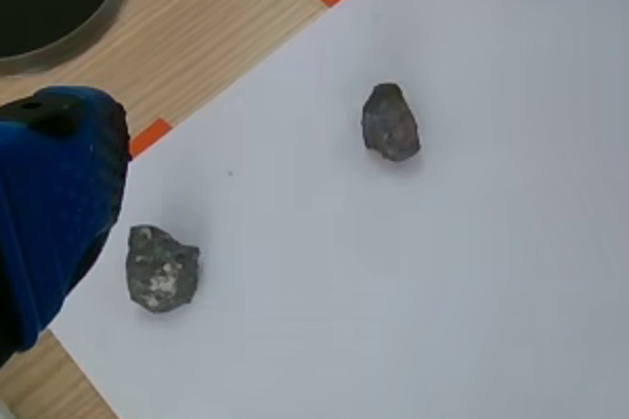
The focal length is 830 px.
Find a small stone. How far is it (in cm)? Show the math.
Position in the image: (162, 267)
Edge pixels: (162, 231), (162, 311)
Size in pixels = 311 − 231 = 80 px
Actual size ≈ 2.6 cm
Depth = focal length × actual size ÷ size in pixels = 830 × 2.6 ÷ 80 = 27.0 cm
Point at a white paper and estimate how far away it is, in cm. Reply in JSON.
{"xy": [451, 367], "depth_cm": 26.4}
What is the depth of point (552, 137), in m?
0.307
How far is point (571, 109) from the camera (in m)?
0.312
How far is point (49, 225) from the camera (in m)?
0.096
